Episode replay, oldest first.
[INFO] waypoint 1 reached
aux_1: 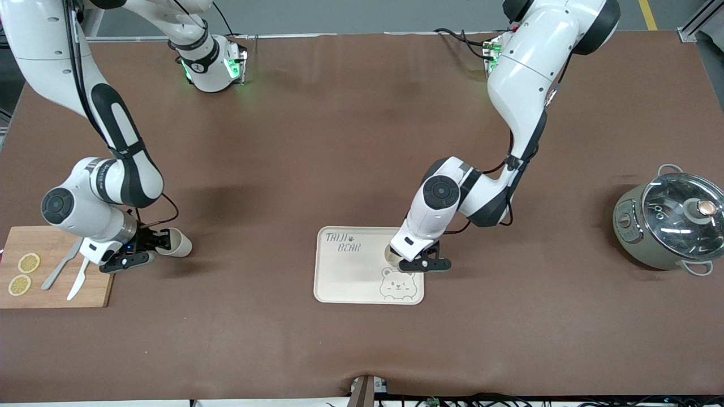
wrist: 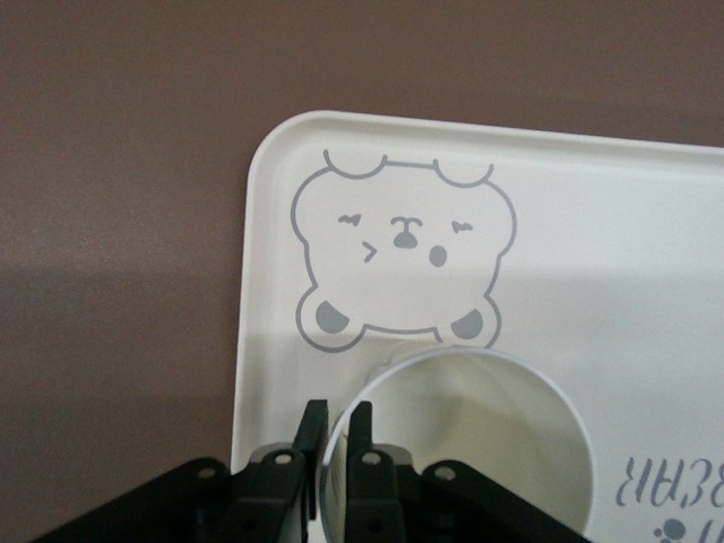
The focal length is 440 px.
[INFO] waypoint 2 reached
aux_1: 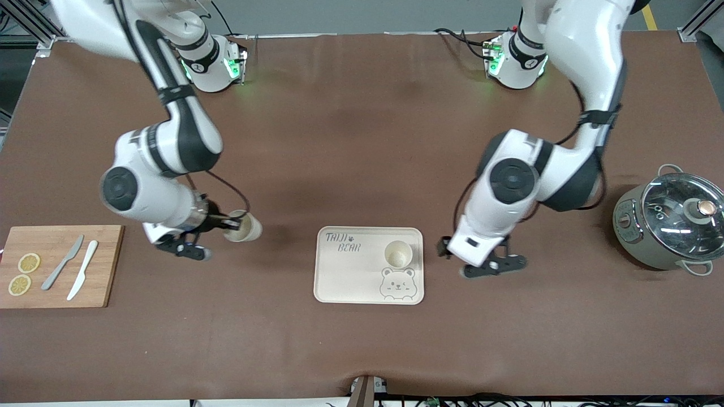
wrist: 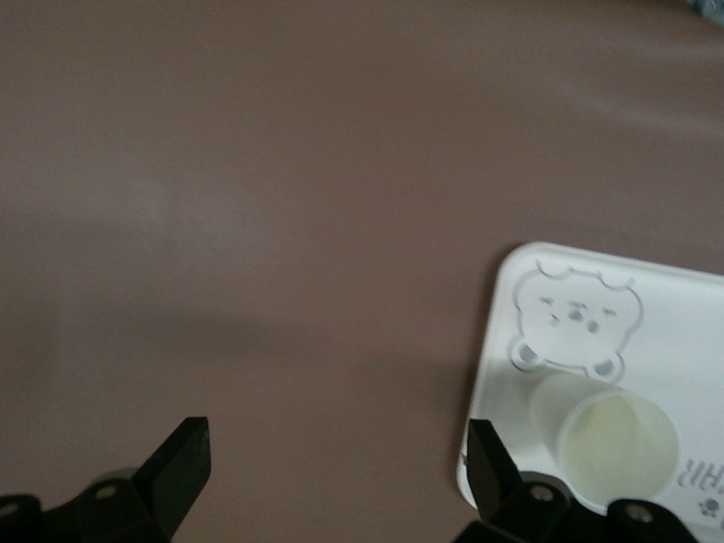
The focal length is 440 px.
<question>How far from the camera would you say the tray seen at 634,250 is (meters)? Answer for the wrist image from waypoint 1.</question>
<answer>From the lens, the tray seen at 634,250 is about 0.210 m away.</answer>
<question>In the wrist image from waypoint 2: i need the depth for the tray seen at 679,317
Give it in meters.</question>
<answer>Judging by eye, the tray seen at 679,317 is 0.347 m from the camera.</answer>
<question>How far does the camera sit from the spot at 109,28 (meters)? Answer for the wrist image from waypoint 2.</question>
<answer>The spot at 109,28 appears at a camera distance of 0.352 m.</answer>
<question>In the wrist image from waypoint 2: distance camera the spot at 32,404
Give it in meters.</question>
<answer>The camera sees the spot at 32,404 at a depth of 0.368 m.</answer>
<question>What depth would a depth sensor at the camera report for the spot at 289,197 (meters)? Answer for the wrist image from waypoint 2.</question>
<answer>From the lens, the spot at 289,197 is about 0.354 m away.</answer>
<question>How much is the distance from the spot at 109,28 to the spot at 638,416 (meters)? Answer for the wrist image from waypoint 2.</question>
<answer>In the real scene, the spot at 109,28 and the spot at 638,416 are separated by 0.496 m, point to point.</answer>
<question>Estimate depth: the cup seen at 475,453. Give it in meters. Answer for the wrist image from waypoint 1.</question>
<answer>The cup seen at 475,453 sits 0.189 m from the camera.</answer>
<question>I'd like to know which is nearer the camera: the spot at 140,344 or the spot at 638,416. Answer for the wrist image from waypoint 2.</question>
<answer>Looking at the spot at 140,344 and the spot at 638,416, the camera sits closer to the spot at 638,416.</answer>
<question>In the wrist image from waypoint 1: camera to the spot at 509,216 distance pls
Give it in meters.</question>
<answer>The camera sees the spot at 509,216 at a depth of 0.204 m.</answer>
